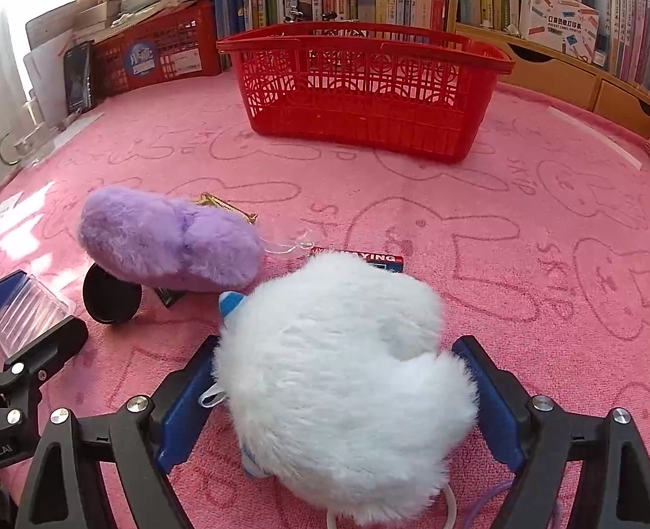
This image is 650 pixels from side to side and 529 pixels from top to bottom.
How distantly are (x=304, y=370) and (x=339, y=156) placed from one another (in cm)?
17.5

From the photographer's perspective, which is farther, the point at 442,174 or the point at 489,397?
the point at 442,174

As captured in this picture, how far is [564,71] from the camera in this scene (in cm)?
27.9

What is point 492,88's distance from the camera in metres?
0.154

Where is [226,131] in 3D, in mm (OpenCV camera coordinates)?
(-92, -121, 256)

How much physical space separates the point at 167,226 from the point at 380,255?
3.59 inches

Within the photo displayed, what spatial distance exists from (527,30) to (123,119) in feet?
1.932

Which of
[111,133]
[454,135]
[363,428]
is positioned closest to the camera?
[363,428]

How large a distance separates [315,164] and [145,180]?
0.455 ft

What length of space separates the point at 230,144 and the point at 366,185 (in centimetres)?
12.6

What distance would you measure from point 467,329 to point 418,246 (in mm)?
51

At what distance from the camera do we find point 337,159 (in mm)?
209

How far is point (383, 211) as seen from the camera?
0.561 feet

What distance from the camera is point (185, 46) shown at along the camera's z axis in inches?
15.62

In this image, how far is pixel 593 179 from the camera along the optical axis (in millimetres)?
196

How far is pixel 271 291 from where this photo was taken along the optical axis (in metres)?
0.090

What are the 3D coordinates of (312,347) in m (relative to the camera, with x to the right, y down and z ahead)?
(-0.003, 0.020, 0.073)

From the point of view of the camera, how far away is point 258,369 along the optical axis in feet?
0.239

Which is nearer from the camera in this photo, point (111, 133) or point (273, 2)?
point (111, 133)

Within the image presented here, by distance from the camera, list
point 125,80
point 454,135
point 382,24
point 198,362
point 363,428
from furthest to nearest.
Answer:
point 125,80, point 382,24, point 454,135, point 198,362, point 363,428

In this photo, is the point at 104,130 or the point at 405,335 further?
the point at 104,130

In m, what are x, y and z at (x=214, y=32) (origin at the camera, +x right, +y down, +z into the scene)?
(-0.188, -0.376, 0.380)

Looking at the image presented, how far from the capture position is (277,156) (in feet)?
0.707
